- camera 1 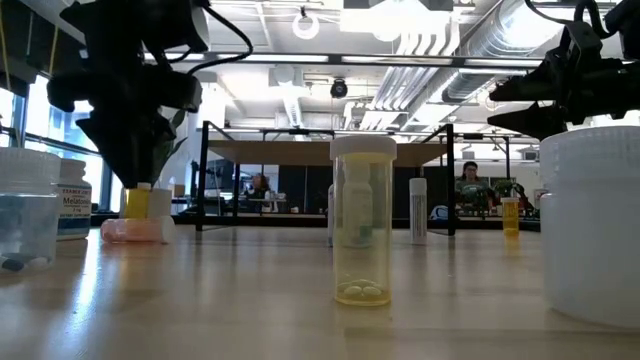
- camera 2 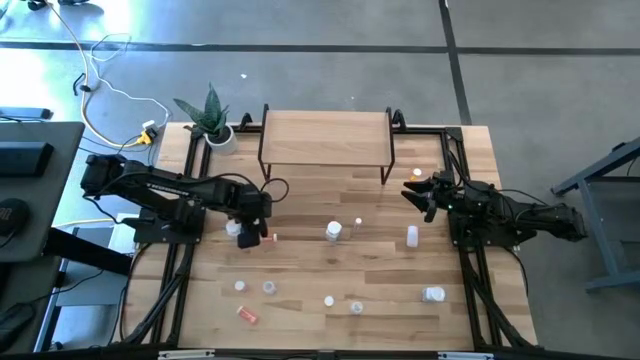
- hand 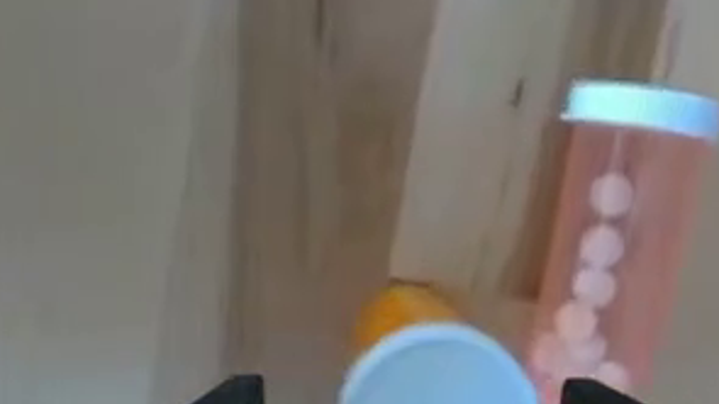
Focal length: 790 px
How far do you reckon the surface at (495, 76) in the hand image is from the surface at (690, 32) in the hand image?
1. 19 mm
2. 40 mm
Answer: 2. 40 mm
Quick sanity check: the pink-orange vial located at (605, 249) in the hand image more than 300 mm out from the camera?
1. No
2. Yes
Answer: 1. No
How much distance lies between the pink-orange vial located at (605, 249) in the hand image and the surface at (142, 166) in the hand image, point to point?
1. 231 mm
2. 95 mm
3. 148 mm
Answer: 2. 95 mm
